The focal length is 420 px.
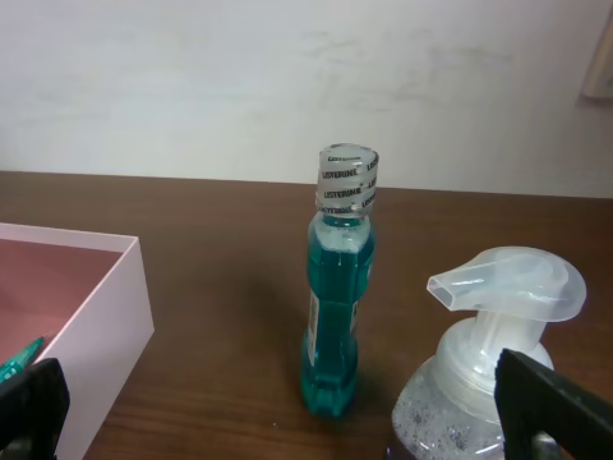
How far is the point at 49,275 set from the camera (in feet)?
1.035

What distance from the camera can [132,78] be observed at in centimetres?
54.9

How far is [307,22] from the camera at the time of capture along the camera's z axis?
0.513 meters

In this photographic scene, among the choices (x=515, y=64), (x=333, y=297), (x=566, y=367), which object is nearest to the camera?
(x=333, y=297)

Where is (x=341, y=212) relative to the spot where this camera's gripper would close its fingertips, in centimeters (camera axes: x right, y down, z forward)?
(2.7, -4.3, 12.1)

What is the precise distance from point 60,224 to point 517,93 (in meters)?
0.601

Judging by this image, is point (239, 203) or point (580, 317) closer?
point (580, 317)

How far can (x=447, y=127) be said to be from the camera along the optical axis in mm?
577

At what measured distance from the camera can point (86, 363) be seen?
23.4 centimetres

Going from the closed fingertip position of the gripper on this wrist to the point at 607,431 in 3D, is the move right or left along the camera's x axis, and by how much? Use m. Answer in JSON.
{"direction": "right", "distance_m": 0.052}

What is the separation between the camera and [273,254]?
45.5 centimetres

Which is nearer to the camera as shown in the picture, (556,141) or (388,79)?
(388,79)

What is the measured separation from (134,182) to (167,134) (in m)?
0.090

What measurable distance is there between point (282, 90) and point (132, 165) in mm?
259

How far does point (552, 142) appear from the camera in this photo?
585mm

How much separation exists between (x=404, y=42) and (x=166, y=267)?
0.393 metres

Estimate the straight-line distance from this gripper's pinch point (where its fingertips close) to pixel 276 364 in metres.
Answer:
0.237

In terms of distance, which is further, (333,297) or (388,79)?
(388,79)

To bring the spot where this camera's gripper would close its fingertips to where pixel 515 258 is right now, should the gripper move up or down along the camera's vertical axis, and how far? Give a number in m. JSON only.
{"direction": "up", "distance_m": 0.024}

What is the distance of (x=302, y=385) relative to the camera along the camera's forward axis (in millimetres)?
289

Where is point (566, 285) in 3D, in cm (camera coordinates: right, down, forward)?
(8.6, 1.9, 14.6)

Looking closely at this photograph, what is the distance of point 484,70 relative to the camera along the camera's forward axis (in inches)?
21.22

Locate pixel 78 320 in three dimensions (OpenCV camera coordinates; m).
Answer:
(-0.129, 0.051, 0.222)

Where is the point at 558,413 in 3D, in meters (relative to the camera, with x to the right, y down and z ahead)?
(0.041, 0.030, 0.071)

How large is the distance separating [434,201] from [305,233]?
8.15 inches

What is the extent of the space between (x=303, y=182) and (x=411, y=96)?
0.188 m

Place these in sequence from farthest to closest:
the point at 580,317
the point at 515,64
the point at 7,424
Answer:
the point at 515,64 > the point at 580,317 > the point at 7,424
